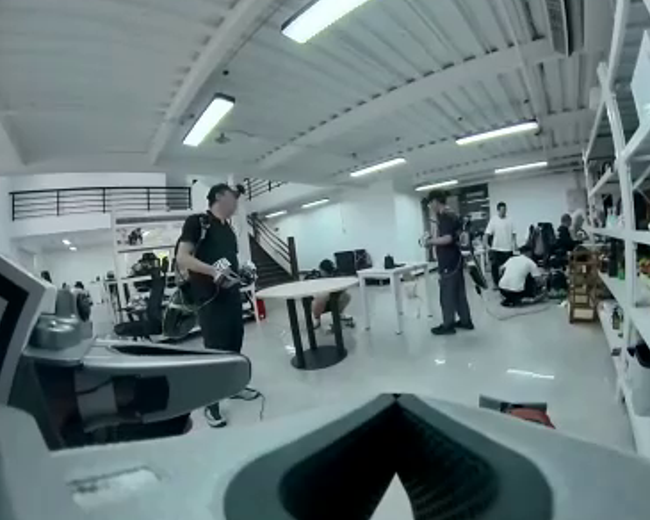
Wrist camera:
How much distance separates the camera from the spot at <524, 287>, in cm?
Close to 294.1 centimetres.
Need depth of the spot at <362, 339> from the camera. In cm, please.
I'd estimate 293.7 centimetres.
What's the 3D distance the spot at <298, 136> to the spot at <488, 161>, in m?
Estimated: 3.357 metres.
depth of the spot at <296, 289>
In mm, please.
About 2487 millimetres from the camera.
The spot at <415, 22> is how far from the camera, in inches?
67.7 inches.
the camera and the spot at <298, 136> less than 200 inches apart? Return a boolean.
true
